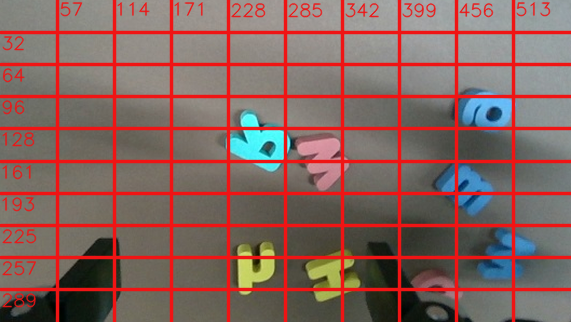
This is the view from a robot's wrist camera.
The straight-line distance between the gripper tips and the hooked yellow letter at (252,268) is 11.5 cm.
